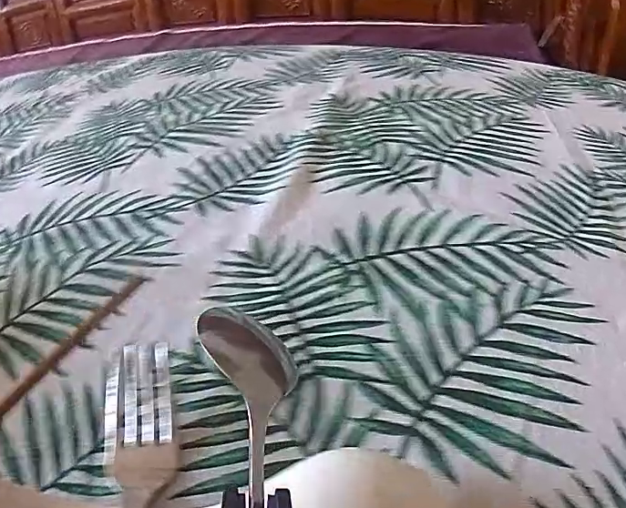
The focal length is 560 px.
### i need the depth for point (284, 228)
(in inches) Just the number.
11.7

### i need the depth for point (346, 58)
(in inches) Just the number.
21.1

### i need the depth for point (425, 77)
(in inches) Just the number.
19.1

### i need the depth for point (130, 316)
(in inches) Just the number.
9.8

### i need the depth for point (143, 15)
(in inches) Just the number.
49.0

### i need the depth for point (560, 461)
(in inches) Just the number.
7.0

